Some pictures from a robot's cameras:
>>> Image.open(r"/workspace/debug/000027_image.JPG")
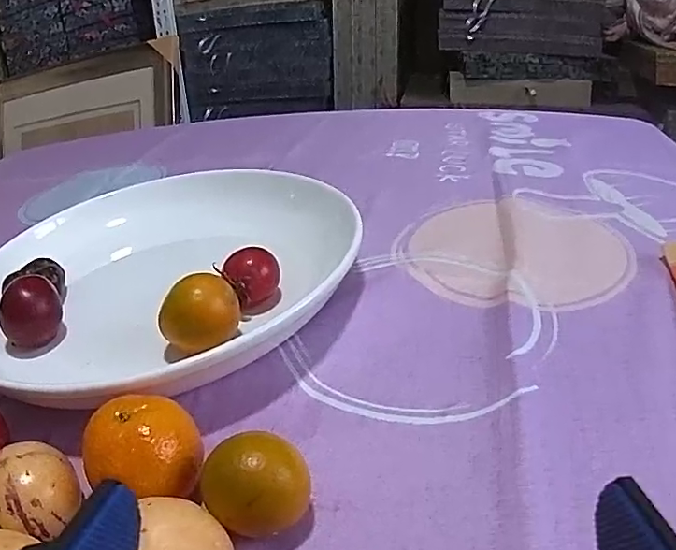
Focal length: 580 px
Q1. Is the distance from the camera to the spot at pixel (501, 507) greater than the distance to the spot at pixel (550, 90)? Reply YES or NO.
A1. NO

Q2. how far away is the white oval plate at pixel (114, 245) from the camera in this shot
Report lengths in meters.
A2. Approx. 0.404 m

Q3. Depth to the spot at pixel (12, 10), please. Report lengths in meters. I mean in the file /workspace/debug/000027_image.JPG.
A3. Approx. 1.439 m

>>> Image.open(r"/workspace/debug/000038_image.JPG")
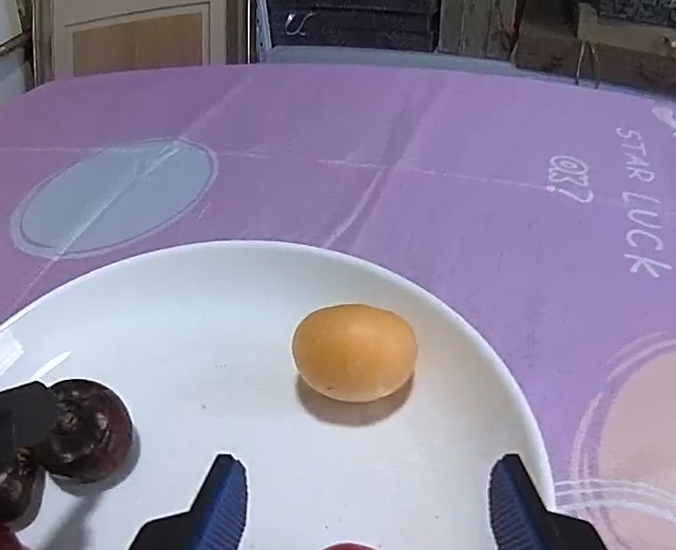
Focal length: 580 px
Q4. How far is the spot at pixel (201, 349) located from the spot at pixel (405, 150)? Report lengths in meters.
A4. Approx. 0.222 m

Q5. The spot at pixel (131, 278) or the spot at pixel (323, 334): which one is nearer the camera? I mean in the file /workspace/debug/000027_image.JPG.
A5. The spot at pixel (323, 334)

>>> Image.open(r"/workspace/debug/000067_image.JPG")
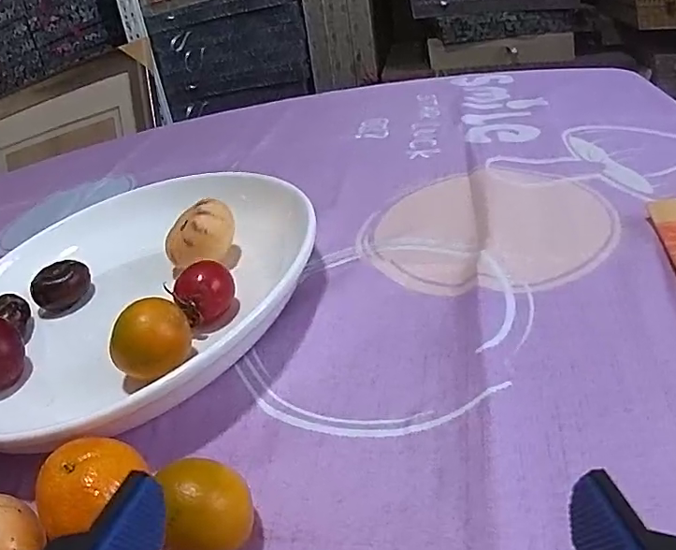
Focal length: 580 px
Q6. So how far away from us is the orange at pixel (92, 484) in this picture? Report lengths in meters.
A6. Approx. 0.176 m

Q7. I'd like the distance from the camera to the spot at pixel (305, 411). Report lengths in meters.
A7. Approx. 0.241 m

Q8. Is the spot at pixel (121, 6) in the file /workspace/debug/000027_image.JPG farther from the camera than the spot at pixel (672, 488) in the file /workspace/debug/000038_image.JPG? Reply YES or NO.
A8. YES

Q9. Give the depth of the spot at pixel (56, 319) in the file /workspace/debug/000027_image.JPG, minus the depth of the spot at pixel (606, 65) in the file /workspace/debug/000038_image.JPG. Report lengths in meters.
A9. -0.727 m

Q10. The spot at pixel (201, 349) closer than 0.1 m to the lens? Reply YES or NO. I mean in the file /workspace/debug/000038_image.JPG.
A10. NO

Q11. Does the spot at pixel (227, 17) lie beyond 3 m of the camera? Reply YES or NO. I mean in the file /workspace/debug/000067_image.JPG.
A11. NO

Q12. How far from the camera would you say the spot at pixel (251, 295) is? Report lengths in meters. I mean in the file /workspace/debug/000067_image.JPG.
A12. Approx. 0.310 m

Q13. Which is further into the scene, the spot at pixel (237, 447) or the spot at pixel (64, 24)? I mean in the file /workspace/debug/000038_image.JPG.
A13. The spot at pixel (64, 24)

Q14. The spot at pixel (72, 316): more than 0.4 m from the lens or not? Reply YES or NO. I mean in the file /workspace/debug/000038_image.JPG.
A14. NO

